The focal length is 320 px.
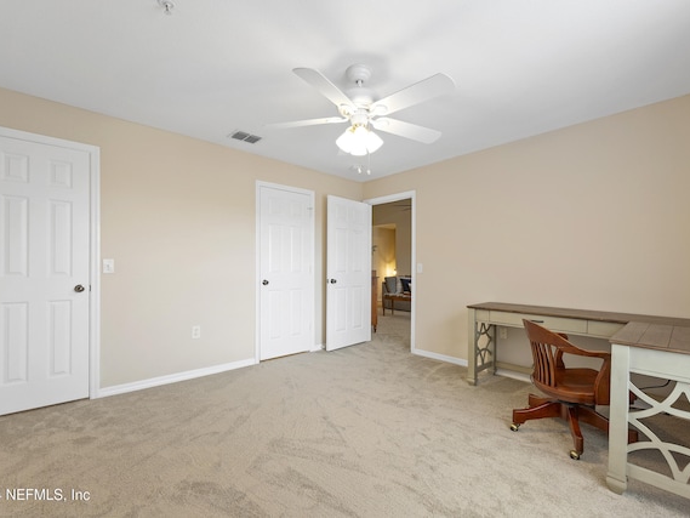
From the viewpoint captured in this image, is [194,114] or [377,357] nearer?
[194,114]

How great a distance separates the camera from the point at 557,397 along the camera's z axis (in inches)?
81.7

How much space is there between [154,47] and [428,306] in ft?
11.9

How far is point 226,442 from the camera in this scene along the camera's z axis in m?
2.12

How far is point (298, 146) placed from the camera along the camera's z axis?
11.6 ft

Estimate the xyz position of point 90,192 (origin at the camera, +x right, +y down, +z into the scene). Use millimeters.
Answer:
(-2185, -572, 2781)

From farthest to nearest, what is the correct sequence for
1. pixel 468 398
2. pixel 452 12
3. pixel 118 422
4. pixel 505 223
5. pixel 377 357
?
pixel 377 357
pixel 505 223
pixel 468 398
pixel 118 422
pixel 452 12

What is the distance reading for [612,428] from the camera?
1703mm

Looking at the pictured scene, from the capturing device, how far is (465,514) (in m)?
1.51

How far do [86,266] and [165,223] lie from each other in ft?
2.41

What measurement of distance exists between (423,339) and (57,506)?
3543mm

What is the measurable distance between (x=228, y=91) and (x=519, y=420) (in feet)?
10.4

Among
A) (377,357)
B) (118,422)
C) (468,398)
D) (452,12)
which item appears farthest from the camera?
(377,357)

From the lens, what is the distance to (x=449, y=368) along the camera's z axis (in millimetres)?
3651

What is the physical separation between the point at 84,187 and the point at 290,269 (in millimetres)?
2200

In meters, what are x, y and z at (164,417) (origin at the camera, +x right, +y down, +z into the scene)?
(-1.37, 1.20, 2.45)

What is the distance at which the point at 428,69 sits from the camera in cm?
215

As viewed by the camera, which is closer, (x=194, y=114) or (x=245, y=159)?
(x=194, y=114)

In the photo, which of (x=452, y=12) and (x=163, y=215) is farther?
(x=163, y=215)

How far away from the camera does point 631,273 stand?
268 cm

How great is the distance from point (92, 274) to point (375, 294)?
4.00 m

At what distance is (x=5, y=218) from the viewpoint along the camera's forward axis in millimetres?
2442

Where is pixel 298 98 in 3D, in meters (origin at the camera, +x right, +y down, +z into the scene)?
(-0.36, -1.25, 2.52)
